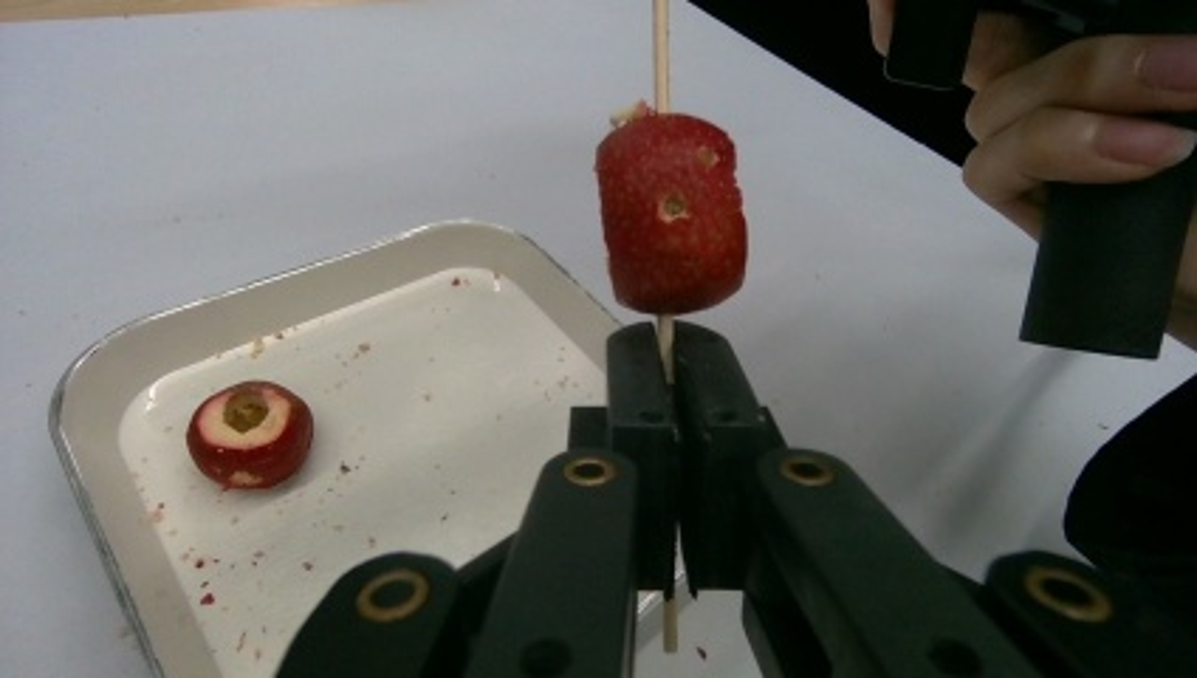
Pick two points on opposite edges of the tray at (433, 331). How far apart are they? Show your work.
True size ≈ 15.1 cm
Edge pixels: (96, 542), (617, 323)
Apparent size = √((617 - 96)² + (542 - 323)²) = 565 px
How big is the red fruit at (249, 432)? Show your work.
True size ≈ 2.8 cm
Edge pixels: (249, 382), (249, 487)
Apparent size = 487 - 382 = 105 px
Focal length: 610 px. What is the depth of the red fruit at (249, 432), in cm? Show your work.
Distance from the camera = focal length × true size / apparent size = 610 × 2.8 / 105 = 16.3 cm
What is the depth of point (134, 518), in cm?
15.1
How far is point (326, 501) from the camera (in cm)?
16.6
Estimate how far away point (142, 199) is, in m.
0.23
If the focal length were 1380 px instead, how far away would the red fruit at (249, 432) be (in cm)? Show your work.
Distance from the camera = focal length × true size / apparent size = 1380 × 2.8 / 105 = 36.8 cm
